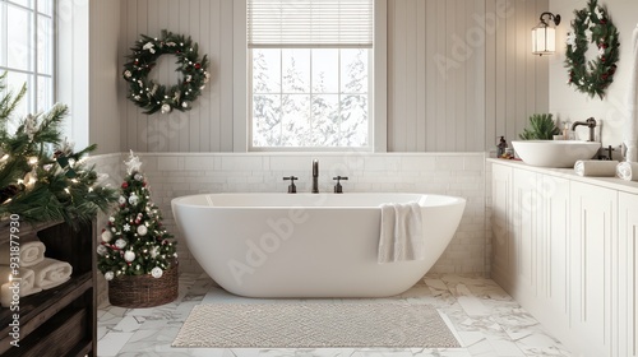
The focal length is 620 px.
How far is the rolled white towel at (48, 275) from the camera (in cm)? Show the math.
Opposite edges: (29, 268), (72, 268)
Actual size ≈ 19.1 cm
Size in the image = 72 - 29 = 43 px
Distance from the camera = focal length × actual size / size in the image = 620 × 19.1 / 43 = 275.4 cm
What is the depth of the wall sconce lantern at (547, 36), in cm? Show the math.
Opposite edges: (548, 11), (540, 55)
Actual size ≈ 37.2 cm
Size in the image = √((548 - 540)² + (55 - 11)²) = 45 px
Distance from the camera = focal length × actual size / size in the image = 620 × 37.2 / 45 = 512.5 cm
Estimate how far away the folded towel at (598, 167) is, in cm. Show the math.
Opposite edges: (573, 167), (616, 169)
Actual size ≈ 24.8 cm
Size in the image = √((616 - 573)² + (169 - 167)²) = 43 px
Distance from the camera = focal length × actual size / size in the image = 620 × 24.8 / 43 = 357.6 cm
